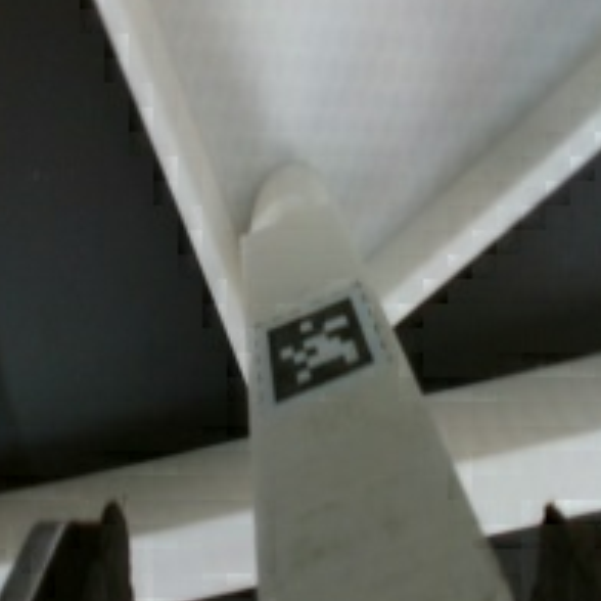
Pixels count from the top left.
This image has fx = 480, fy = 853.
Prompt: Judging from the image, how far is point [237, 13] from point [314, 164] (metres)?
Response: 0.041 metres.

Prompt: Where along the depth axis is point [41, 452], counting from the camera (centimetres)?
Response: 21.3 centimetres.

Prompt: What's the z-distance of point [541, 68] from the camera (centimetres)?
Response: 17.6 centimetres.

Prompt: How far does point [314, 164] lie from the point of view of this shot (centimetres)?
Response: 18.2 centimetres.

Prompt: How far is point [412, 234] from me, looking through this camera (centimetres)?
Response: 18.7 centimetres.

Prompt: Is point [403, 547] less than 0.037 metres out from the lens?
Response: Nope.

